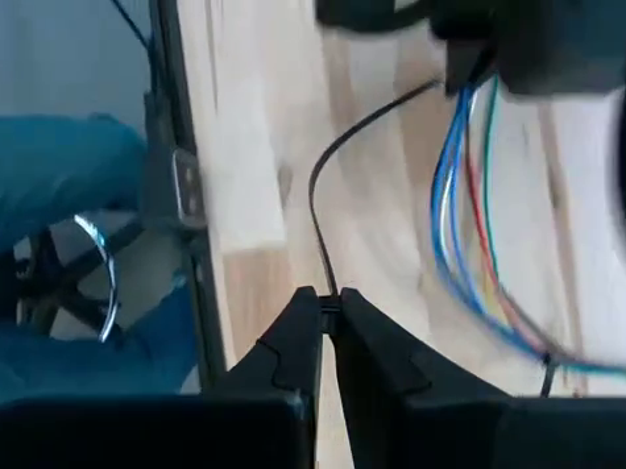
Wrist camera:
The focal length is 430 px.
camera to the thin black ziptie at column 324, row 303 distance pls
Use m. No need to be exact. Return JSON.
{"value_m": 0.09}
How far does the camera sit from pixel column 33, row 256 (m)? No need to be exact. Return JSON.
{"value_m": 1.10}
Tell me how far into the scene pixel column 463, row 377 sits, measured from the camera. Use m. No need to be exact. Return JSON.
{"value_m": 0.06}
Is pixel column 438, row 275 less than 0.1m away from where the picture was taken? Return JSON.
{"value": false}
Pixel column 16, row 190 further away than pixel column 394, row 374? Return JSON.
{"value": true}
